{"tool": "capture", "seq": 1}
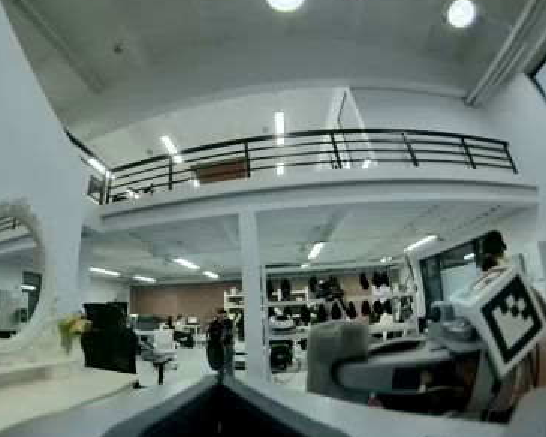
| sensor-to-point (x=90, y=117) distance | 377 cm |
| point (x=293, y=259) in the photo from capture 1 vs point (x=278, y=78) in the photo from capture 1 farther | point (x=293, y=259) in the photo from capture 1 |
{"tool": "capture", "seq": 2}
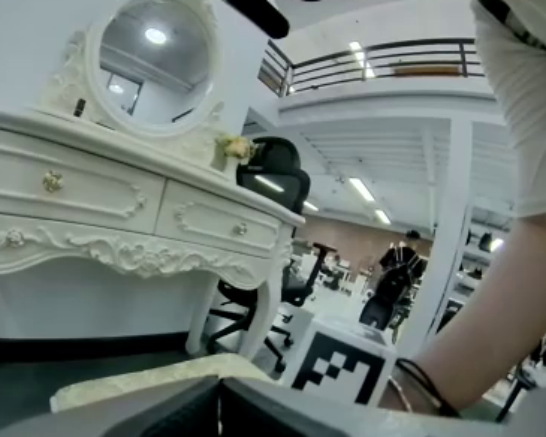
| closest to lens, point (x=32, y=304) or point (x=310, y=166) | point (x=32, y=304) |
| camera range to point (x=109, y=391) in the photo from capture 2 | 18 cm |
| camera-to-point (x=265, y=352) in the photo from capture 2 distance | 119 cm |
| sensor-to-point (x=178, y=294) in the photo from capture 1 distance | 591 cm |
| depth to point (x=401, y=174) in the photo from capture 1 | 327 cm |
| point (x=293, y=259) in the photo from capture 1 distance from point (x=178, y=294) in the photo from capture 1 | 350 cm |
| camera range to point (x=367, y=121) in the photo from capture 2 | 282 cm |
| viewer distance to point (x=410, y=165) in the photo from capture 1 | 378 cm |
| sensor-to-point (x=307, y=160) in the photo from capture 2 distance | 484 cm |
